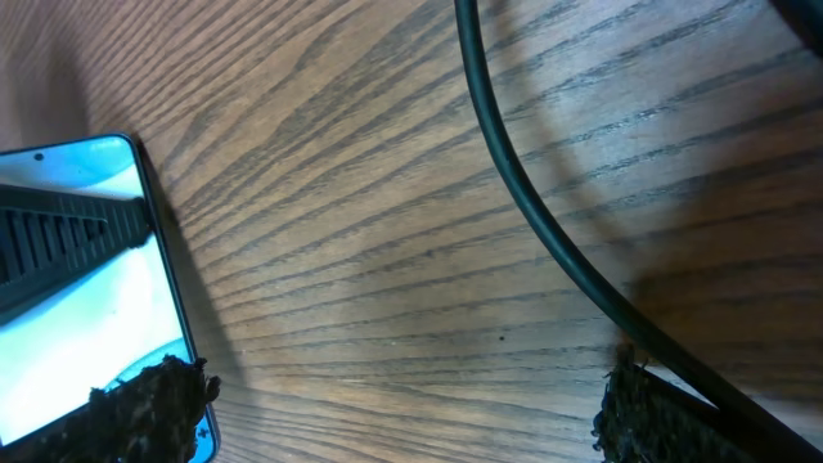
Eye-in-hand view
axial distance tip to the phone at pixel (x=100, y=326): 78 millimeters
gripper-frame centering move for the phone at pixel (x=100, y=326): Left: 138 millimeters / down: 45 millimeters
